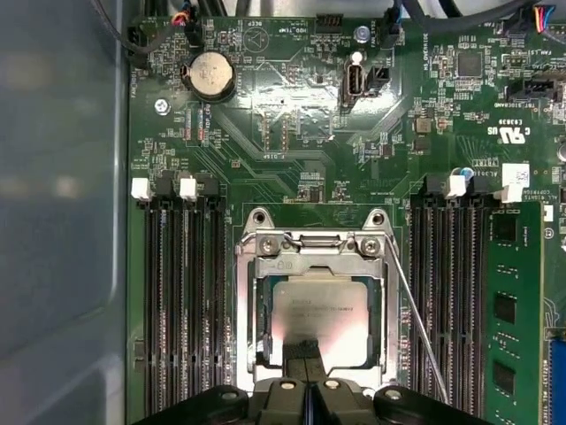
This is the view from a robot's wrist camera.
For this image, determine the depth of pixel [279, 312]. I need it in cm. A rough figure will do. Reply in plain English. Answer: The estimated depth of pixel [279, 312] from the camera is 16 cm.
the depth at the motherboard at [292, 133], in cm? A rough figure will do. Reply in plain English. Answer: Looking through the camera, the motherboard at [292, 133] is about 17 cm away.
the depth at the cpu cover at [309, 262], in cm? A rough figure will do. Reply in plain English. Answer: The estimated depth of the cpu cover at [309, 262] from the camera is 16 cm.
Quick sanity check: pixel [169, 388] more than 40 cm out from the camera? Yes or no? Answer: no
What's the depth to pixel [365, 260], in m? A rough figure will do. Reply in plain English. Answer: Pixel [365, 260] has a depth from the camera of 0.16 m.
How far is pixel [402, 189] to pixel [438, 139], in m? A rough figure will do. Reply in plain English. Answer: The vector from pixel [402, 189] to pixel [438, 139] has a length of 0.03 m.
